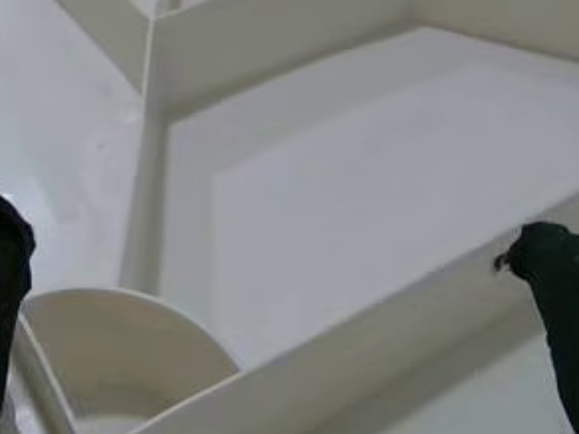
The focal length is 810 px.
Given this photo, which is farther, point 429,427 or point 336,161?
point 336,161

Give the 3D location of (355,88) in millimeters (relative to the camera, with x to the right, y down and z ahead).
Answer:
(19, -38, 239)

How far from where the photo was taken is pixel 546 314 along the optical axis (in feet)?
0.328

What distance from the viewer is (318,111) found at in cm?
23.0

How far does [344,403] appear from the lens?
154 millimetres

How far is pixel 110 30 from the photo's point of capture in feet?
0.799

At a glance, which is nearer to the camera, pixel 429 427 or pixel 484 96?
pixel 429 427

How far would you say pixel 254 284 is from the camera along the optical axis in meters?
0.184

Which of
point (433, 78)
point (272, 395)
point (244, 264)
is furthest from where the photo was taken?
point (433, 78)

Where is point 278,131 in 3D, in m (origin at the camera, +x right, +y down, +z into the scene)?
(-0.003, -0.023, 0.223)

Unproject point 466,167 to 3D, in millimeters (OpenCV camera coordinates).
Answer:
(46, -13, 215)

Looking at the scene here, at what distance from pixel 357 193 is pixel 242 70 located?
0.058m

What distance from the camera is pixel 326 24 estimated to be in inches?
9.76

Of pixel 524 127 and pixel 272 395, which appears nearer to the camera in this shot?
pixel 272 395

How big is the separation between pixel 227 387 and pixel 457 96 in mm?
139

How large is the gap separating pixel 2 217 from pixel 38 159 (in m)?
0.118

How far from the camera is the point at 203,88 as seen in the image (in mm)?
234

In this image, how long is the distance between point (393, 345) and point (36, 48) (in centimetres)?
15.5

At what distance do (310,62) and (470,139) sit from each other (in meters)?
0.056

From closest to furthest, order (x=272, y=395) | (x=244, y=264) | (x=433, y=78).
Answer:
(x=272, y=395)
(x=244, y=264)
(x=433, y=78)

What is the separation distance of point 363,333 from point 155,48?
0.111 meters

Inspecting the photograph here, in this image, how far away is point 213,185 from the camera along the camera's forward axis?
207 millimetres

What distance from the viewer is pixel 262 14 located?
0.235m
